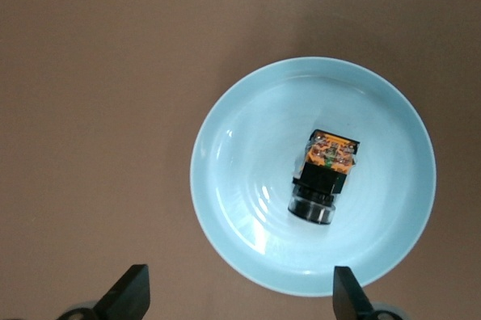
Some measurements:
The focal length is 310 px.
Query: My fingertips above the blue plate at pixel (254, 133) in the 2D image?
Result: no
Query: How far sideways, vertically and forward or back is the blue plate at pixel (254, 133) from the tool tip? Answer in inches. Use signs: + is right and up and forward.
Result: [+0.2, +3.1, +3.7]
